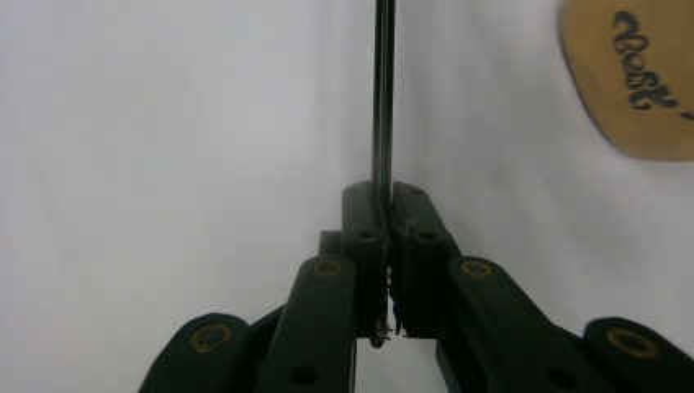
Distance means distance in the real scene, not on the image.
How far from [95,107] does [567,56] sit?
0.188m

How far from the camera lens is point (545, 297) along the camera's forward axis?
0.473ft

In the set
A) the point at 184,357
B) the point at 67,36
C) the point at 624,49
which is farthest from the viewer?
the point at 67,36

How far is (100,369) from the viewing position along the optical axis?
143 mm

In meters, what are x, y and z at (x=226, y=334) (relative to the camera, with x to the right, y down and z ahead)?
(-0.019, 0.023, 0.058)

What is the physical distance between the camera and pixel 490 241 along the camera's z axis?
14.4 centimetres

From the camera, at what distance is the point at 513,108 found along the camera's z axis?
14.3cm

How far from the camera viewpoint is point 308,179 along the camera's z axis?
14.3 centimetres

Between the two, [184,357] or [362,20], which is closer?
[184,357]

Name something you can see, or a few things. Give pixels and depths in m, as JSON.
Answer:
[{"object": "pen", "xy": [380, 99], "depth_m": 0.093}]

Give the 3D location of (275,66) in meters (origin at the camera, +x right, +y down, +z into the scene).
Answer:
(-0.028, -0.052, 0.142)

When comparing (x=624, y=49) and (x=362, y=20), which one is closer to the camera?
(x=624, y=49)

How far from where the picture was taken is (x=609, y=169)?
0.144m

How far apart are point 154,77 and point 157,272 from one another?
7.8 cm

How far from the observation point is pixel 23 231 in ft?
0.465

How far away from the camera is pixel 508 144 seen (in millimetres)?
143

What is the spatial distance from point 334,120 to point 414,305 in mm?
87

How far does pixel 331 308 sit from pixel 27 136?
155 millimetres
